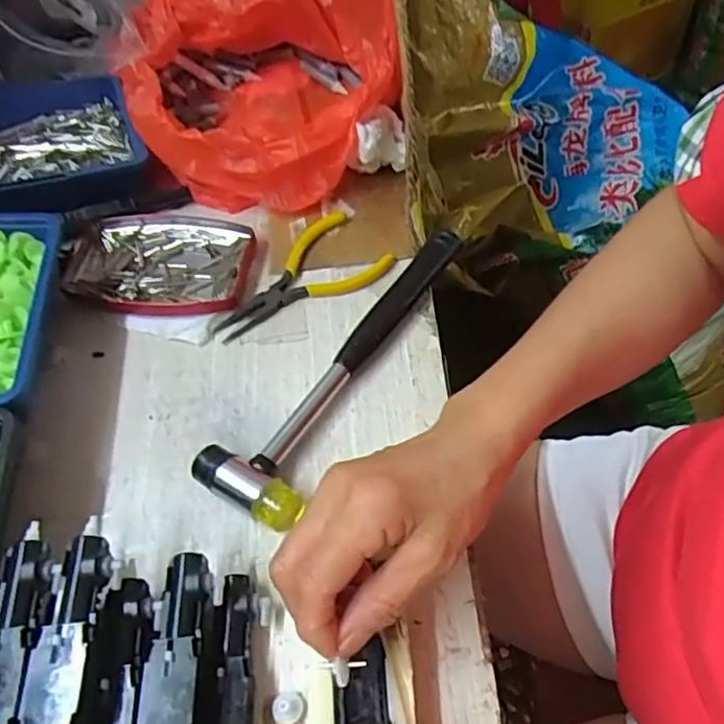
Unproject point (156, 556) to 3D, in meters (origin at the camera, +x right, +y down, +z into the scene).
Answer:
(-0.110, 0.105, 0.343)

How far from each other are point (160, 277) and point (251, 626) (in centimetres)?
25.6

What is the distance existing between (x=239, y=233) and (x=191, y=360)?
0.108 meters

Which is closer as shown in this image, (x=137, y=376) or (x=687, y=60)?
(x=137, y=376)

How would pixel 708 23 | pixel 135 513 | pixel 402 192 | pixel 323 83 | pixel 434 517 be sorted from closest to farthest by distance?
pixel 434 517, pixel 135 513, pixel 402 192, pixel 323 83, pixel 708 23

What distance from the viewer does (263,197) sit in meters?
0.471

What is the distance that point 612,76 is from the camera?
0.872 metres

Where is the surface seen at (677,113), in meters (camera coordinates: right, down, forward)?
(0.410, -0.322, 0.805)

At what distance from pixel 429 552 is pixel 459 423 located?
6.3 centimetres

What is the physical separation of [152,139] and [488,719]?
422mm

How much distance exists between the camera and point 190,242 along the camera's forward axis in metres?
0.472

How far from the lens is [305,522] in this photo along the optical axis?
255 millimetres

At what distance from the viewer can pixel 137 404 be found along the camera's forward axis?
39.9 cm

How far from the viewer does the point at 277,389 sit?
1.296ft

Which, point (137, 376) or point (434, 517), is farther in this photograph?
point (137, 376)

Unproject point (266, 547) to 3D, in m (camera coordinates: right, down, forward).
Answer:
(-0.051, 0.100, 0.339)

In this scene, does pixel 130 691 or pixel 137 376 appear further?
pixel 137 376

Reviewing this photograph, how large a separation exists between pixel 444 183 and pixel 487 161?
0.072 metres

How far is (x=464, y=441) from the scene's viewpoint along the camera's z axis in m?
0.271

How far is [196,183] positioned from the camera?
47.4 centimetres

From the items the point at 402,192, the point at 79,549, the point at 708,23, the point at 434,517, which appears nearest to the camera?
the point at 434,517

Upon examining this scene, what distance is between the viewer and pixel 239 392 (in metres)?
0.397

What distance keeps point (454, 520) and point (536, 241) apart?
59.5cm
